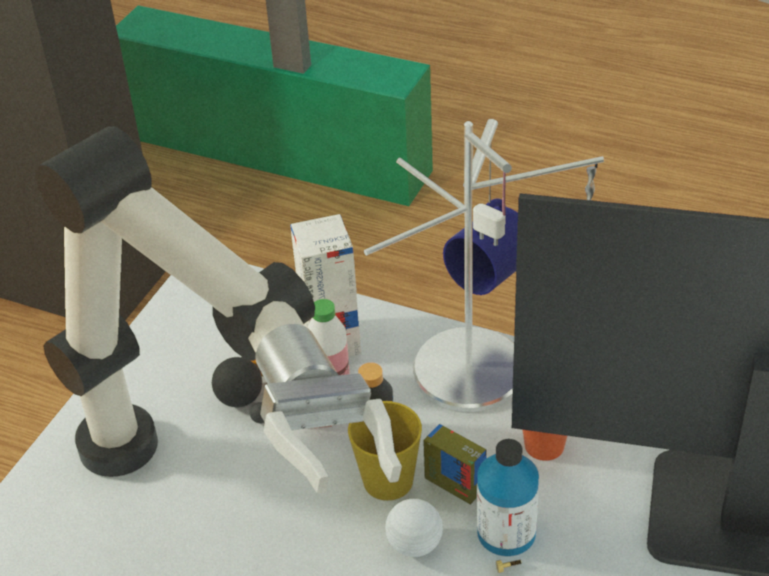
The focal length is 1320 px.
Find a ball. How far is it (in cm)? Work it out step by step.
Position in the image: (236, 382)
Edge pixels: (225, 359), (248, 404)
Span in the image = sqrt((248 - 225)^2 + (404 - 359)^2) = 51 px
Real span: about 6.5 cm
Distance from the camera = focal length * real span / span in the image = 1320 * 6.5 / 51 = 168.2 cm
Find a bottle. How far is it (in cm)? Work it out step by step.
Position in the image: (507, 500)
Edge pixels: (478, 497), (537, 498)
Span in the image = sqrt((537 - 478)^2 + (498 - 497)^2) = 59 px
Real span: about 6.7 cm
Distance from the camera = focal length * real span / span in the image = 1320 * 6.7 / 59 = 149.9 cm
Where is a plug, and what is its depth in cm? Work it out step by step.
Position in the image: (489, 222)
Edge pixels: (473, 217), (504, 231)
Span in the image = sqrt((504 - 473)^2 + (231 - 217)^2) = 34 px
Real span: about 3.8 cm
Distance from the camera = focal length * real span / span in the image = 1320 * 3.8 / 34 = 147.5 cm
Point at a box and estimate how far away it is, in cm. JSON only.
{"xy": [329, 270], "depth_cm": 168.3}
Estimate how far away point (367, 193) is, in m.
3.555
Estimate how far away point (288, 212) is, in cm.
353.4
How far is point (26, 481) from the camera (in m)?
1.660
